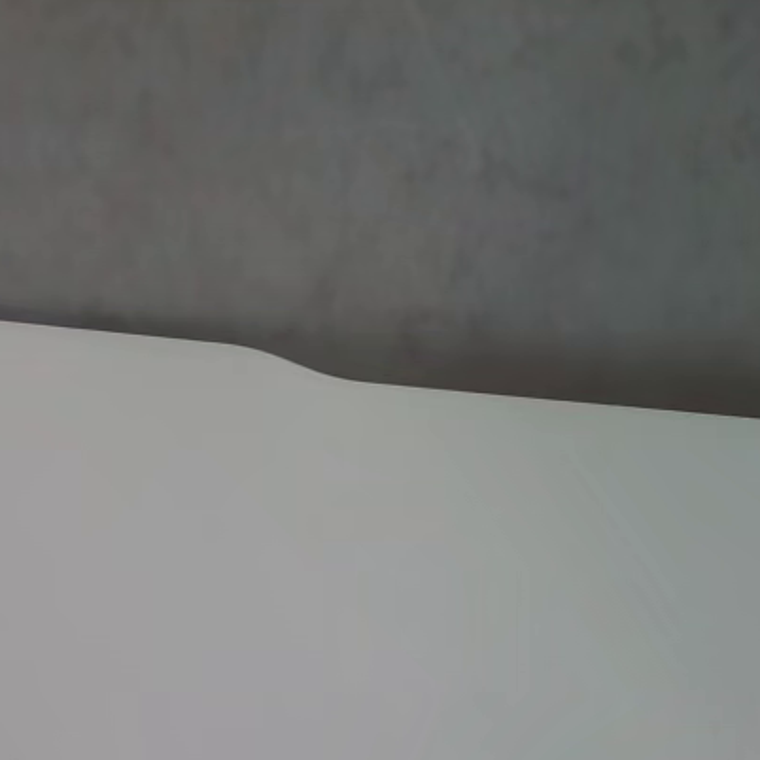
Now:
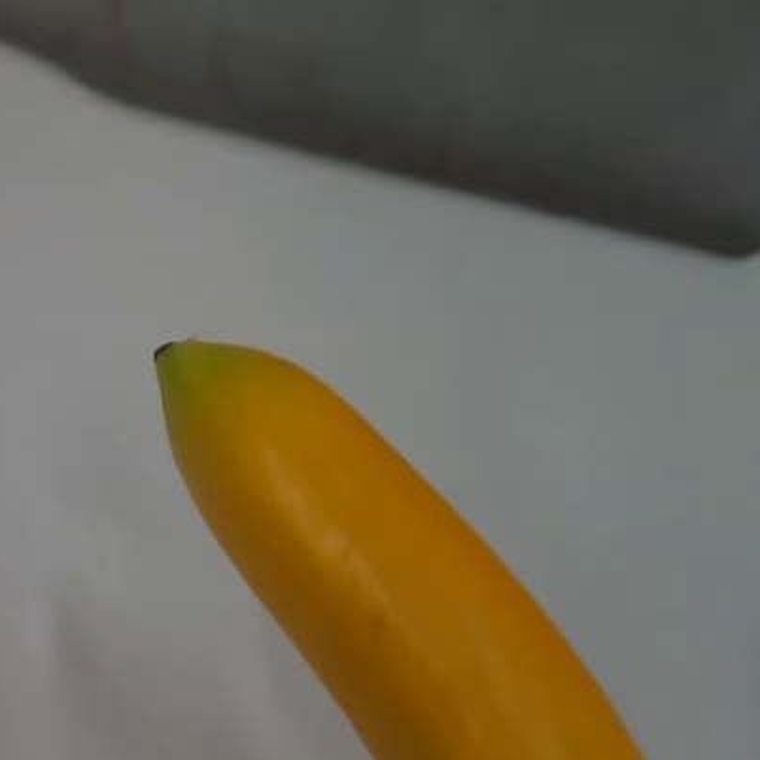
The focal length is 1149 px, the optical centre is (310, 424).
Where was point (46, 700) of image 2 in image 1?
out of view
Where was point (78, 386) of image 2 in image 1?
[383, 635]
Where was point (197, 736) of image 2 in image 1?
out of view
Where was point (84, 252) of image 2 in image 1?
[349, 521]
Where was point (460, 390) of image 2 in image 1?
[671, 596]
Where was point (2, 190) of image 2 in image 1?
[274, 478]
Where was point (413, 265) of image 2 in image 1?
[596, 492]
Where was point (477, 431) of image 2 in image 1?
[696, 631]
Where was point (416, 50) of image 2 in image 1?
[551, 310]
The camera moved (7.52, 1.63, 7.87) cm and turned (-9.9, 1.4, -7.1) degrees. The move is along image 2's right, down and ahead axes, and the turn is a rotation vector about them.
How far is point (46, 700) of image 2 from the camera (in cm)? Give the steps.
Same point in image 1: out of view, so can't triangulate
Depth by eye ≈ 25.2 cm
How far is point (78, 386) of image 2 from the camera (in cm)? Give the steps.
Same point in image 1: (383, 635)
Lens distortion: small
With the camera's turn undone = (383, 635) rotated by (9.9, -1.4, 7.1) degrees = (340, 440)
Parallax in x = 340 - 78 = 262 px
Pixels from centre = 340 - 310 = 30 px
Depth = (focal length · move right - pixels from centre · move ahead) / parallax = (1149 · 7.52 - 30 · 7.87) / 262 = (8640.48 - 236.1) / 262 = 8404.38 / 262 = 32.1 cm
